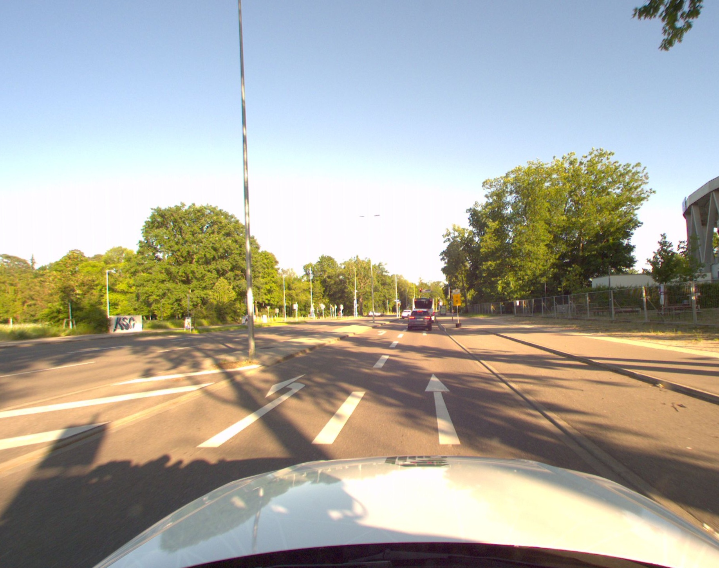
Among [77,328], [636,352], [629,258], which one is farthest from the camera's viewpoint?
[629,258]

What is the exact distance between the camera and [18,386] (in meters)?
9.41

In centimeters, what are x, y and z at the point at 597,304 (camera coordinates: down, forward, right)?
(200, 3533, 2408)

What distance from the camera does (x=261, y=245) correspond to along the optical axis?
75699 millimetres

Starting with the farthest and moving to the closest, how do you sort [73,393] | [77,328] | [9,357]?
1. [77,328]
2. [9,357]
3. [73,393]

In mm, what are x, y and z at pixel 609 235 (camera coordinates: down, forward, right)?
(-7403, 53257, 37907)

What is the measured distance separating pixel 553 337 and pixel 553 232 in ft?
160

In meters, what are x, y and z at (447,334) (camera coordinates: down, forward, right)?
(3.37, 24.93, 6.03)

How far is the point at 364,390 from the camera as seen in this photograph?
24.5ft

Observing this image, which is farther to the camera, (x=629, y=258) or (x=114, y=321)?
(x=629, y=258)

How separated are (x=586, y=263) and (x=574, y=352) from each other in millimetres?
54698

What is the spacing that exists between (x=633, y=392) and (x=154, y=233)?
67.2m

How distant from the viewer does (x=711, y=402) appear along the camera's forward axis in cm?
473

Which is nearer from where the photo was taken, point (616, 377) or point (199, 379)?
point (616, 377)

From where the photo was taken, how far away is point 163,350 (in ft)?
57.3

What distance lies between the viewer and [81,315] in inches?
1282

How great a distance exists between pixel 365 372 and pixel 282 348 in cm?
646

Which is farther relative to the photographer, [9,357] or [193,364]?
[9,357]

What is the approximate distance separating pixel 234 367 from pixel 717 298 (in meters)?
43.7

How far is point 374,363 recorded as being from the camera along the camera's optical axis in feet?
36.7

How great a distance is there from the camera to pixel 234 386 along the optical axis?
8.38 metres

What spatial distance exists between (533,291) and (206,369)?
53.5 meters

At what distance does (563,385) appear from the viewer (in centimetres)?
673
